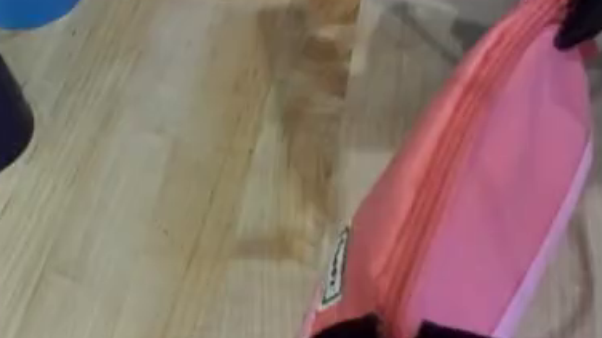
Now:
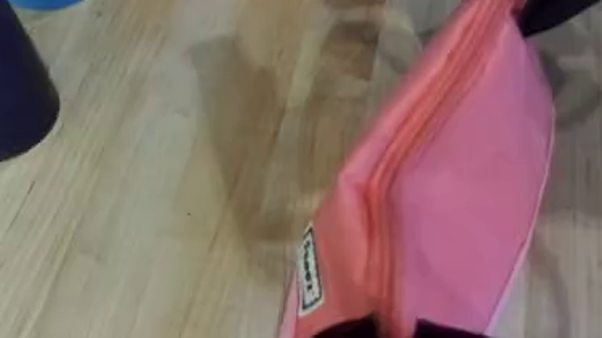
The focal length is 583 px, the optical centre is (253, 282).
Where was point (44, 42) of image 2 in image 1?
[17, 62]
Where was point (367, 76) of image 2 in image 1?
[341, 93]
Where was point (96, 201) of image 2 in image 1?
[71, 221]
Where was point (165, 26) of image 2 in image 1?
[140, 45]
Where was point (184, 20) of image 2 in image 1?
[159, 39]
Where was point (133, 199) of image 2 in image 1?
[109, 219]
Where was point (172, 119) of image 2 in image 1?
[147, 138]
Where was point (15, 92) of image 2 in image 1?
out of view
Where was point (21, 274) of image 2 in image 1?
out of view
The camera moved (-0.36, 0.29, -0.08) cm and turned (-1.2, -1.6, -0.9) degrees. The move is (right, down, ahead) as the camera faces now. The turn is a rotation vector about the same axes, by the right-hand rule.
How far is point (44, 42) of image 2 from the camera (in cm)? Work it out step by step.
Same point in image 1: (17, 62)
Lens distortion: small
Without the rotation = (17, 62) rotated by (1.2, 1.6, 0.9) degrees = (37, 47)
Shift in x = 37 − 44 = -7 px, too small to triangulate
Depth by eye ≈ 36.5 cm
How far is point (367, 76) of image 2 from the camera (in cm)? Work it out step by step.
Same point in image 1: (341, 93)
Lens distortion: small
Without the rotation = (341, 93) rotated by (1.2, 1.6, 0.9) degrees = (362, 80)
Shift in x = 362 − 367 = -5 px, too small to triangulate
Depth by eye ≈ 34.8 cm
